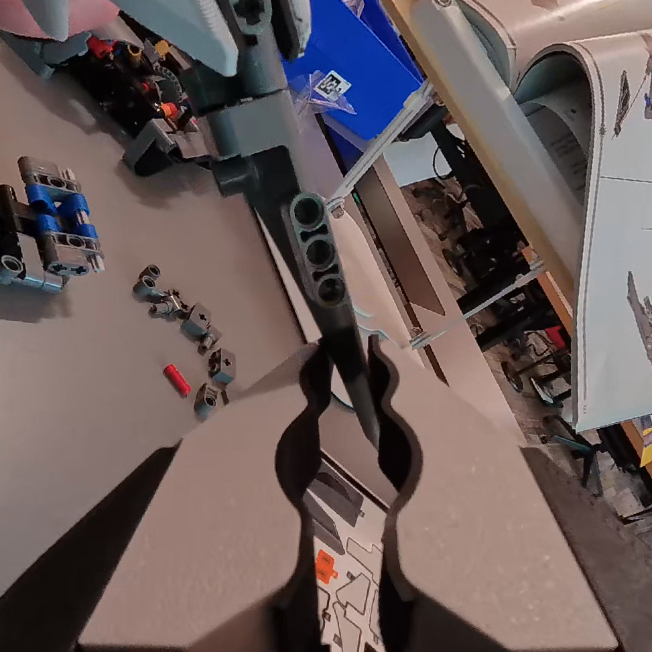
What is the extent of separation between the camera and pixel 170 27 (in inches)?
3.65

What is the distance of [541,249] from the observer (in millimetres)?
344

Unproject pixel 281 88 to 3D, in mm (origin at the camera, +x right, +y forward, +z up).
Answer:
(-7, 99, 40)

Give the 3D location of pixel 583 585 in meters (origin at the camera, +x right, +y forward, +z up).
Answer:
(0.034, 0.065, -0.034)

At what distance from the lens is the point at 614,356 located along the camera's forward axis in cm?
30.7

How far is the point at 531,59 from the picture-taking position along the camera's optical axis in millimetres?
316

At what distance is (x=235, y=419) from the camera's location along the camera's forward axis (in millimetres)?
100

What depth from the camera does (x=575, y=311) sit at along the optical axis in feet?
0.96

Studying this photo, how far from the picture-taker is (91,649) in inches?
2.37

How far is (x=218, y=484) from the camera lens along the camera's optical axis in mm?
84

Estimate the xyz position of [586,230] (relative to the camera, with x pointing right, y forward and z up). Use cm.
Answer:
(13.8, 28.6, 4.8)

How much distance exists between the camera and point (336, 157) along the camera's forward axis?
2.132ft

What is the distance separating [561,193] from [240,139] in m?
0.28
